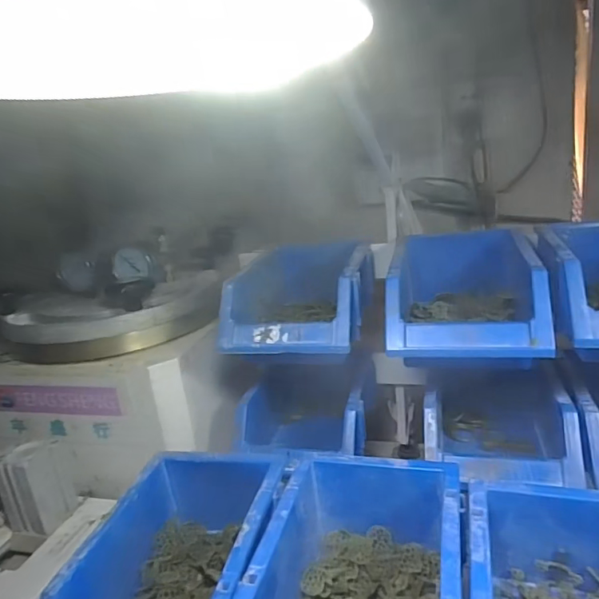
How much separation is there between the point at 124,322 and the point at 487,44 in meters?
0.620

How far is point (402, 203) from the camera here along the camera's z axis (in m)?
0.546

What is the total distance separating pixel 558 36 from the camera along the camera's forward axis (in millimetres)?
683

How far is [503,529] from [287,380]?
12.11 inches

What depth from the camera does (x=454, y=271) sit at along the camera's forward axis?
51.0 centimetres

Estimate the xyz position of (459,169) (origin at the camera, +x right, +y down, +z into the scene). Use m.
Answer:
(0.240, -0.194, 0.713)

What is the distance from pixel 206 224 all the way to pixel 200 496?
18.37 inches

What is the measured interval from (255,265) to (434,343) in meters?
0.208

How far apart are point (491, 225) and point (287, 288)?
1.164 ft

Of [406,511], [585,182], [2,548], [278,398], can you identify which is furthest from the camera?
[585,182]

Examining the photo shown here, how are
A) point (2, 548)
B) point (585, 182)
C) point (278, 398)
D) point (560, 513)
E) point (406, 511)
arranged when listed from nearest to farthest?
1. point (560, 513)
2. point (406, 511)
3. point (2, 548)
4. point (278, 398)
5. point (585, 182)

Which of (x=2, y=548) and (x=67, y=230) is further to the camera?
(x=67, y=230)

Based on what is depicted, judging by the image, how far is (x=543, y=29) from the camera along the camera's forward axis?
0.676m

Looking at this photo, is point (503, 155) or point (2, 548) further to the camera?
point (503, 155)

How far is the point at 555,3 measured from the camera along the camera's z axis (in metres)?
0.668

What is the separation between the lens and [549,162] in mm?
720

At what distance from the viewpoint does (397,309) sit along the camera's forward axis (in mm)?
391

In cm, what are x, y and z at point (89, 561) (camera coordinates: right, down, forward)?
(-14.4, 17.9, 32.6)

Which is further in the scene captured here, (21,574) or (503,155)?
(503,155)

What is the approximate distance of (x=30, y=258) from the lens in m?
1.105

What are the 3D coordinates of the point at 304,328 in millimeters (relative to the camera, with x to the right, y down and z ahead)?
(4, 25, 412)

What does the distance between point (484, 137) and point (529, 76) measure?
0.106 metres

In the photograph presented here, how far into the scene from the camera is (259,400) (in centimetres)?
50.1
